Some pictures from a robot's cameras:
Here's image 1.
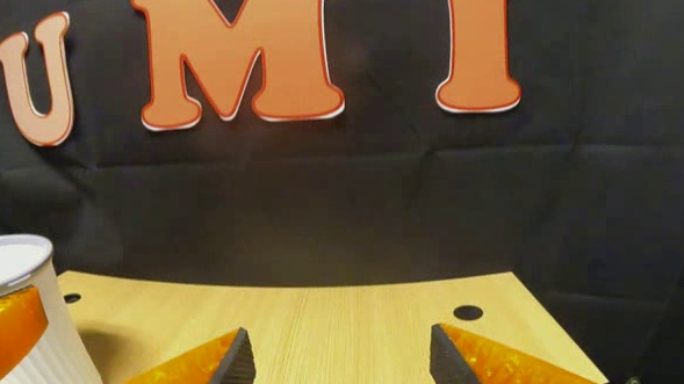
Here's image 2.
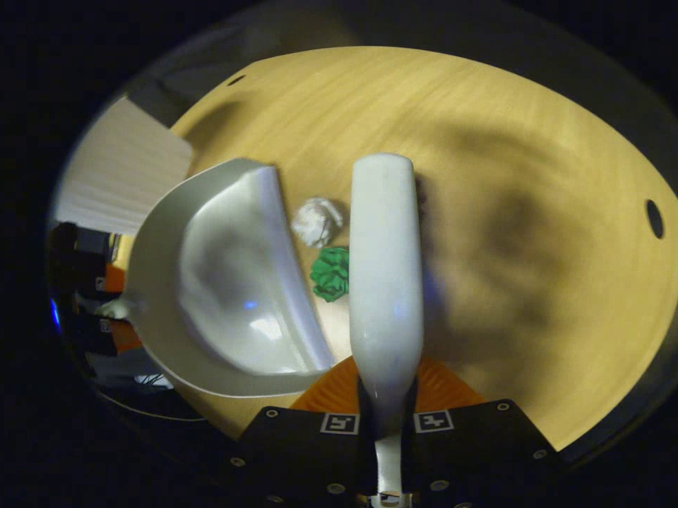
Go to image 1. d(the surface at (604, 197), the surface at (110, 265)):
832 millimetres.
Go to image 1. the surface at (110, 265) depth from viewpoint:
557 millimetres.
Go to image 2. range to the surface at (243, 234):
235 millimetres.
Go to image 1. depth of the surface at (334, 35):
412 millimetres.
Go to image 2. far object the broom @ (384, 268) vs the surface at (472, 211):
The surface at (472, 211).
